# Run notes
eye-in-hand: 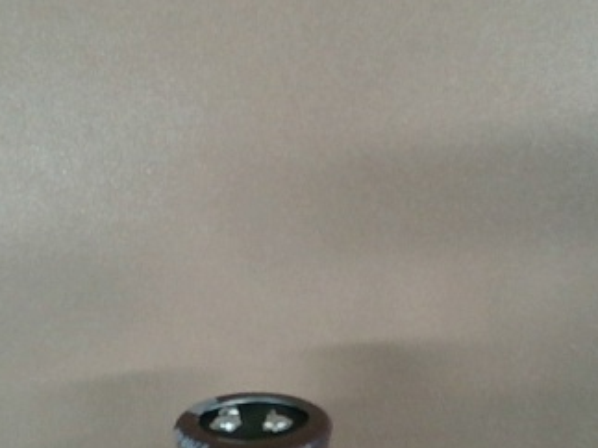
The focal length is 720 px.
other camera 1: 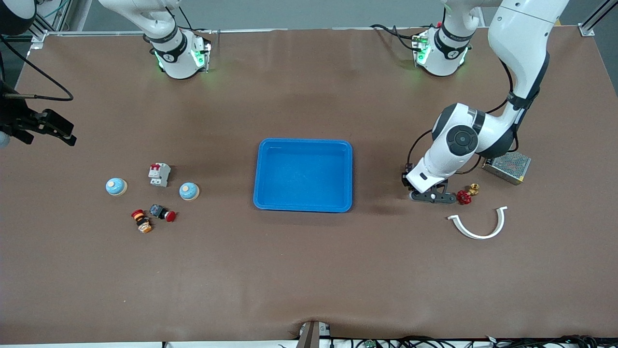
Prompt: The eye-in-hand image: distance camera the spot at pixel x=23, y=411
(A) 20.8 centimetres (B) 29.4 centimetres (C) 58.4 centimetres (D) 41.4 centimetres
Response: (A)

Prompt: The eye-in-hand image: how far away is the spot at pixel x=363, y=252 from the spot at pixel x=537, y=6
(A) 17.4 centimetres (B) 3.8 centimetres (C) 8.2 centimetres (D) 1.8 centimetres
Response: (C)

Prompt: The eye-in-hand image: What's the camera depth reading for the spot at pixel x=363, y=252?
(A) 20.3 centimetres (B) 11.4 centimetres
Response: (A)

